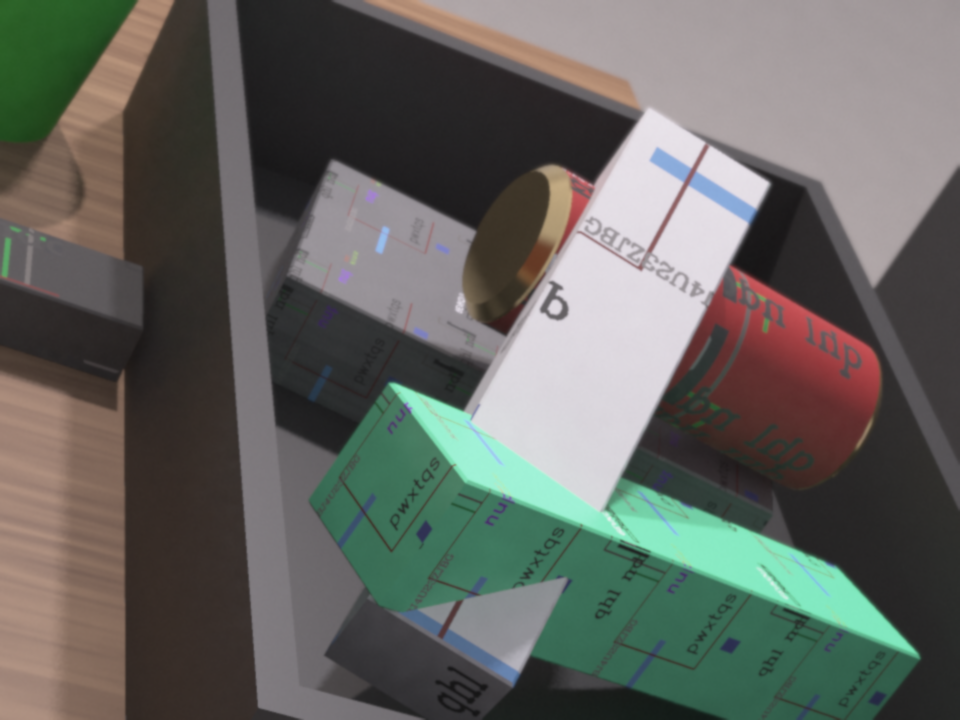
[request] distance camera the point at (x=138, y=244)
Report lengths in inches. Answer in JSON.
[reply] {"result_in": 28.5}
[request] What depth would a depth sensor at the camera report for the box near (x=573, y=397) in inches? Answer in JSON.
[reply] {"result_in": 23.9}
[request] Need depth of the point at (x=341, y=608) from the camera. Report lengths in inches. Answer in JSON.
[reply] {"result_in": 25.2}
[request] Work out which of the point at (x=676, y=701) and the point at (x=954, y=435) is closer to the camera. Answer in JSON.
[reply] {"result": "point at (x=676, y=701)"}
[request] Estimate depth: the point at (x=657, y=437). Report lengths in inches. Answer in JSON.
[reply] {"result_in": 28.5}
